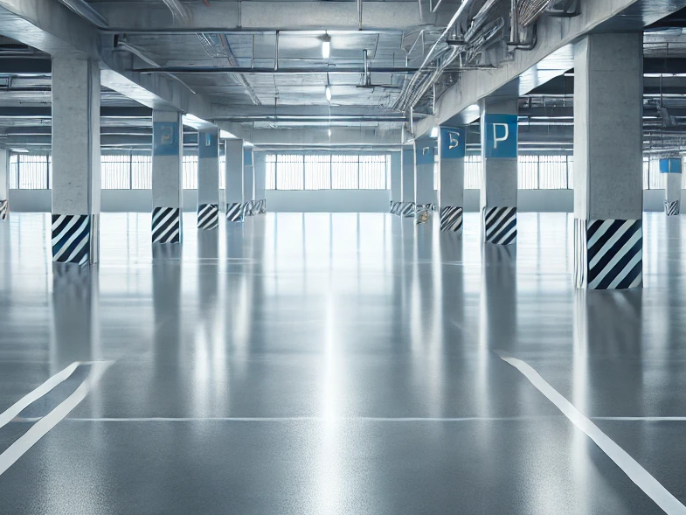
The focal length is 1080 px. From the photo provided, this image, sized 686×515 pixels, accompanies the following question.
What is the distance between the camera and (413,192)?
64.9 meters

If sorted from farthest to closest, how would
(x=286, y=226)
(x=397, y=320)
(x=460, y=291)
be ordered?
(x=286, y=226), (x=460, y=291), (x=397, y=320)

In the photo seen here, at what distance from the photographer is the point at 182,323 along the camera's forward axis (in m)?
13.7

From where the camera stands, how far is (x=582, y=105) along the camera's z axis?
756 inches

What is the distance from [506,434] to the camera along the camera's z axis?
25.1ft

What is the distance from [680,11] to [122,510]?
679 inches

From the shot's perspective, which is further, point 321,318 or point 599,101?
point 599,101

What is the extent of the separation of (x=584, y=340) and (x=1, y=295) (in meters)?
9.48

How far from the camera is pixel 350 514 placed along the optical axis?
575 centimetres

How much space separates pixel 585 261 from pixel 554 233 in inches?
1068

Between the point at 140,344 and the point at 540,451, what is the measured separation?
19.0ft

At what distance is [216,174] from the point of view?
4998 centimetres

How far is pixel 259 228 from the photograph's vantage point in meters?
47.8

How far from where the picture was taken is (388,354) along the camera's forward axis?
11.2m

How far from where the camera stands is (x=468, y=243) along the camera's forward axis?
35146 millimetres

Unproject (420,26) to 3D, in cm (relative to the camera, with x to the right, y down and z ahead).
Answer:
(147, -439, 2049)

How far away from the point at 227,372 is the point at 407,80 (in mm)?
25259

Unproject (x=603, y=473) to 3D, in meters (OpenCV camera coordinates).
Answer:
(1.54, 1.27, 6.67)

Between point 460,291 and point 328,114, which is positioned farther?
point 328,114

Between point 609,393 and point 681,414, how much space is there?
912 millimetres

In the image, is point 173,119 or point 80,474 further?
point 173,119

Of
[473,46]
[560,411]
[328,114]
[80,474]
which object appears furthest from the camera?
[328,114]

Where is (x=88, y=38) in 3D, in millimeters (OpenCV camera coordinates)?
(-5353, -4613, 22223)
